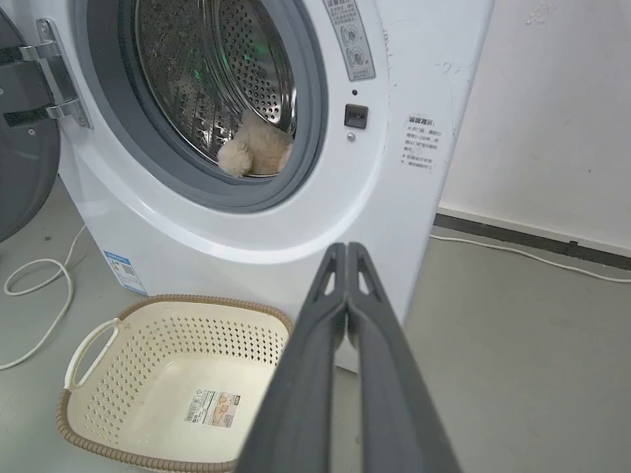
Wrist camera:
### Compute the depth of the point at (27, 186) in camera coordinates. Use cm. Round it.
About 48 cm.

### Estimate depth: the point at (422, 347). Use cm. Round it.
About 66 cm.

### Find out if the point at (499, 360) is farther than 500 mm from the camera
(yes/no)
Yes.

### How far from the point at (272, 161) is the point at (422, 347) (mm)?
About 478 mm.

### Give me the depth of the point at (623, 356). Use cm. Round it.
About 61 cm.

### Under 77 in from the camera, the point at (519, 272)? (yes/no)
Yes.

